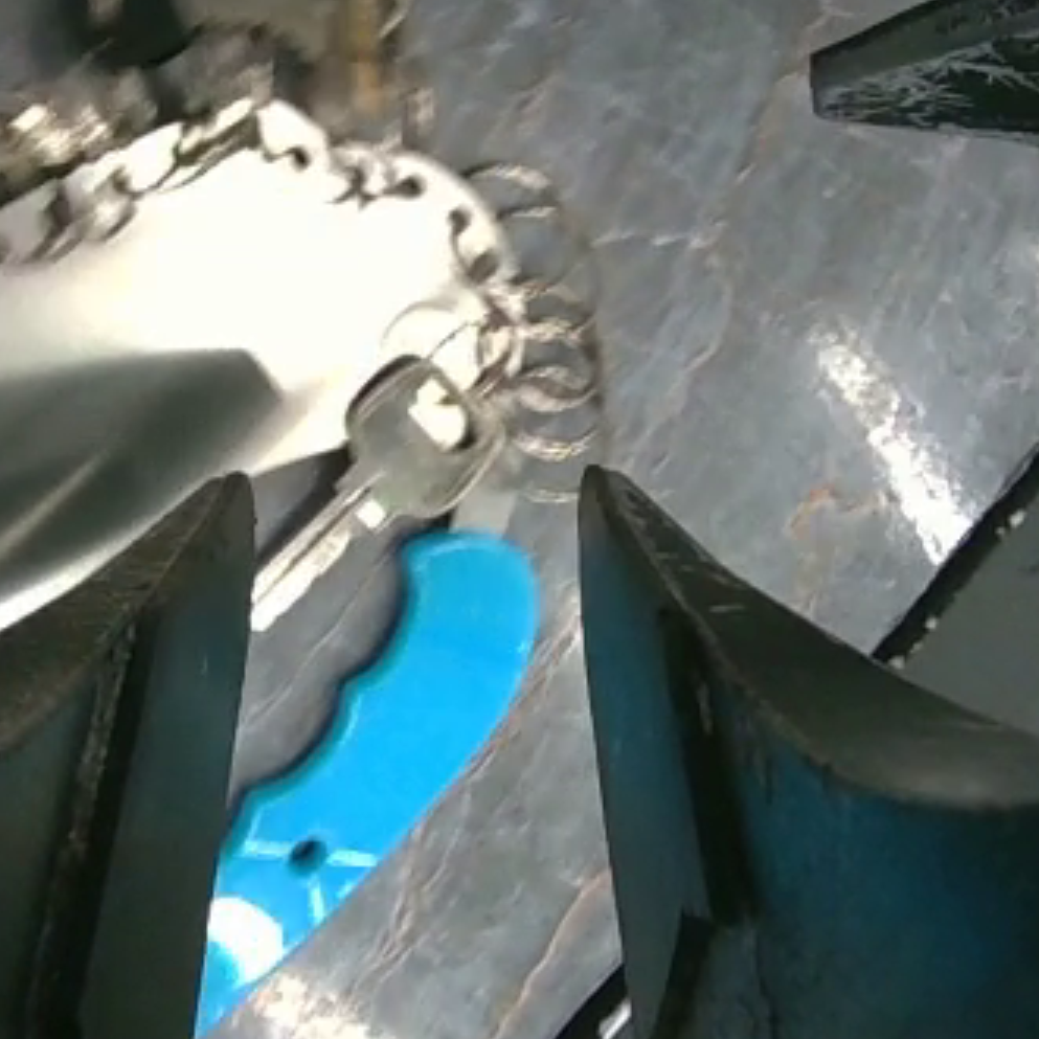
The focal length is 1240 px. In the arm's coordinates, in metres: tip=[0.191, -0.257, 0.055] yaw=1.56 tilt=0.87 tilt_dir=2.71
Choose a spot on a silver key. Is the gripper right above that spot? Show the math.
Silver key: at (425, 434)
Spot straight below the gripper: (286, 436)
Gap right in the picture ≈ 0.024 m
Gap up in the picture ≈ -0.002 m
Picture right, in the arm's axes = (cos(yaw), sin(yaw)) = (cos(1.56), sin(1.56)) = (0.011, 1.000)
Picture up, in the arm's axes = (-sin(yaw), cos(yaw)) = (-1.000, 0.011)
Move = gap right × picture right + gap up × picture up = 0.024 × (0.011, 1.000) + (-0.002) × (-1.000, 0.011) = (0.002, 0.024) m
Goal = tip + move = (0.191, -0.257) + (0.002, 0.024) = (0.193, -0.233) m
Length of the move = √(0.002² + 0.024²) = 0.024 m
Lined up (within 0.02 m)? 0.024 ≥ 0.02, so no
